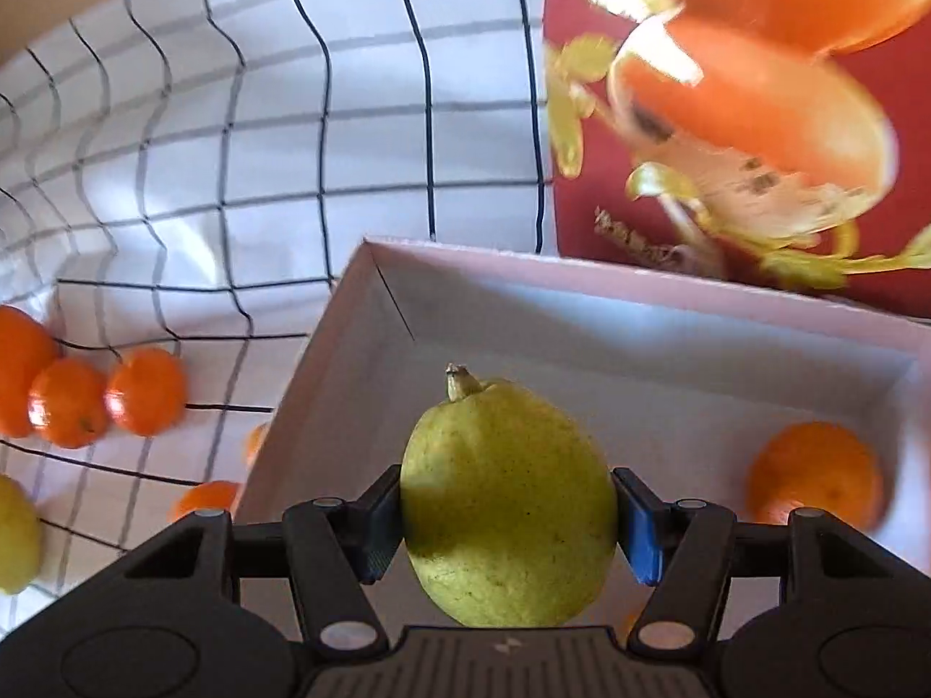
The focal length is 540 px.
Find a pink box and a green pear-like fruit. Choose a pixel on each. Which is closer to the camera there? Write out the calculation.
Pink box: at (684, 373), depth ~ 18.2 cm
Green pear-like fruit: at (507, 494), depth ~ 10.6 cm
Depths: 10.6 < 18.2
Closer: green pear-like fruit
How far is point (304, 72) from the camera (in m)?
0.218
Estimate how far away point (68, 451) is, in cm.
23.0
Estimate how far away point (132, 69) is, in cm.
20.9
